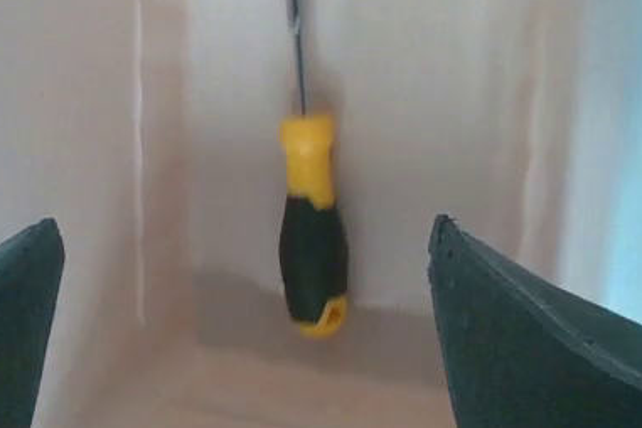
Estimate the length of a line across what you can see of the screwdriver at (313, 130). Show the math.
Physical size ≈ 2.6 cm
Opposite edges: (280, 130), (334, 130)
Size in the image = 334 − 280 = 54 px
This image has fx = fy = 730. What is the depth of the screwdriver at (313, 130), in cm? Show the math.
Distance from the camera = focal length × physical size ÷ size in the image = 730 × 2.6 ÷ 54 = 35.1 cm
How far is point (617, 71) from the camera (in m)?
0.309
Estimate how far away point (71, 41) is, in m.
0.308
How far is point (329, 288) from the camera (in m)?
0.350
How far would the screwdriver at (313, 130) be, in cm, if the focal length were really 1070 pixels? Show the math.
Distance from the camera = focal length × physical size ÷ size in the image = 1070 × 2.6 ÷ 54 = 51.5 cm
